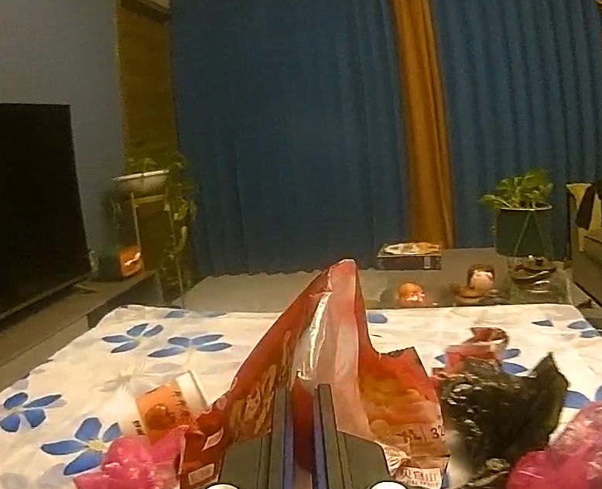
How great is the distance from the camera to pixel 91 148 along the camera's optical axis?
235.2 cm

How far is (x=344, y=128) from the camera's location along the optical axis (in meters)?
3.277

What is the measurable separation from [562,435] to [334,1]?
3.429 metres

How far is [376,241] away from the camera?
11.058 feet

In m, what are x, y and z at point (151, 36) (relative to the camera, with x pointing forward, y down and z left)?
(3.166, -1.544, 1.087)

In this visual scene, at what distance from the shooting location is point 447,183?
3.212 metres

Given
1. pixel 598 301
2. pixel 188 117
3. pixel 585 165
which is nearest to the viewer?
pixel 598 301

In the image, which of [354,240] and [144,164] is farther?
[354,240]

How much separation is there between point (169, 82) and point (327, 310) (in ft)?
12.018

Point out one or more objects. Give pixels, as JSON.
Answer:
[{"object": "red snack bag", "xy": [343, 393]}]

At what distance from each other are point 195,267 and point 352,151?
1463 millimetres

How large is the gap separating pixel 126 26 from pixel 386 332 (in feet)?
9.904

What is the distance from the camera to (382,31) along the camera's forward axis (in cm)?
310.4

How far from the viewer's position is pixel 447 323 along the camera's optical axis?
2.091ft

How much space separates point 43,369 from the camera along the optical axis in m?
0.598

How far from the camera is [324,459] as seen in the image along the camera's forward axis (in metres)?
0.089

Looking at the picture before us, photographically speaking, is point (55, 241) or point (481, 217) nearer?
point (55, 241)

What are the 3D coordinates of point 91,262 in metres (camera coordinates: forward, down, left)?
(2.171, 0.074, 1.016)
